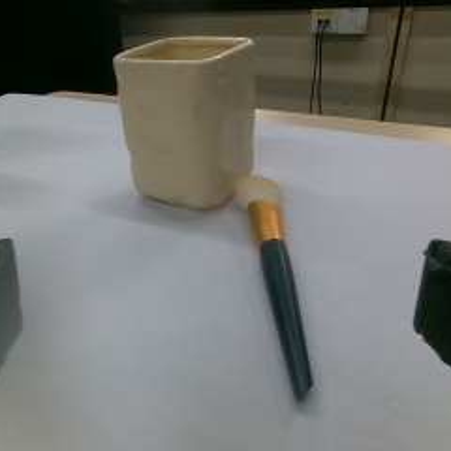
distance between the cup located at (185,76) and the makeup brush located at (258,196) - 10 cm
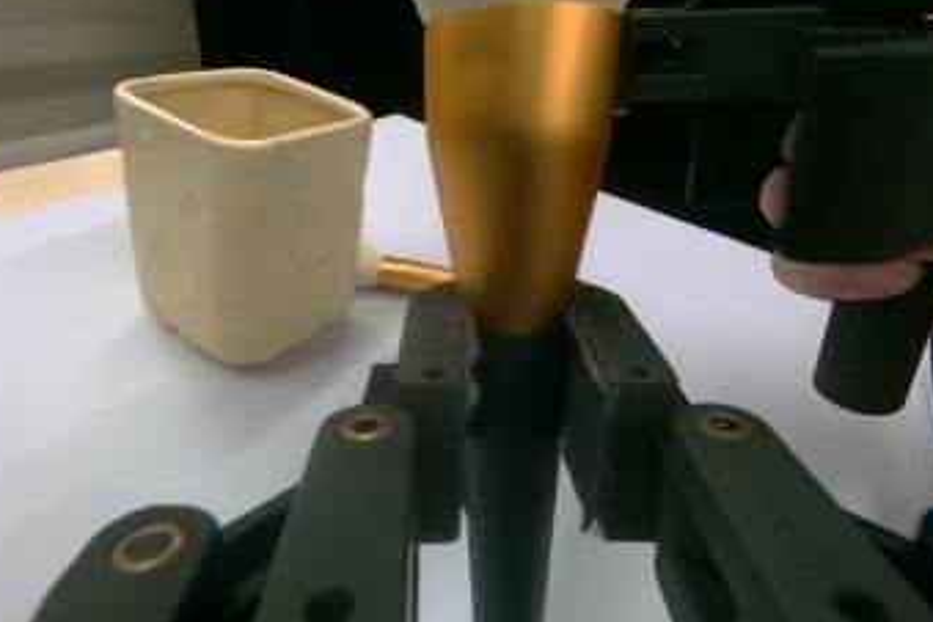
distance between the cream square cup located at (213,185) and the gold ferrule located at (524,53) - 18 cm
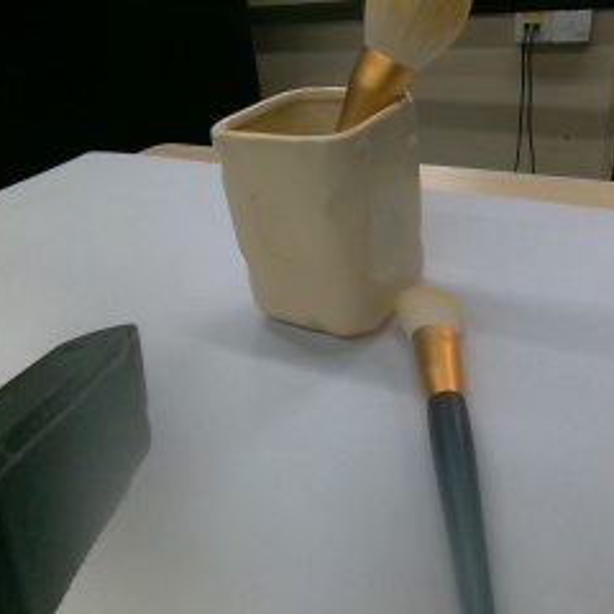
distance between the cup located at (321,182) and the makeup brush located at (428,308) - 8 cm
